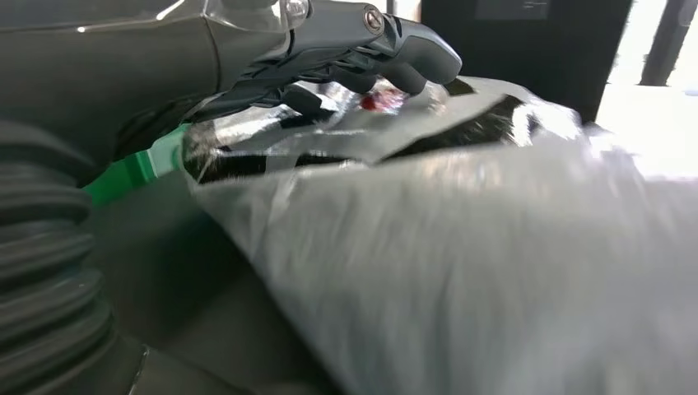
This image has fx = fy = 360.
1. please estimate depth for pixel (621, 17)
Depth: 25.9 centimetres.
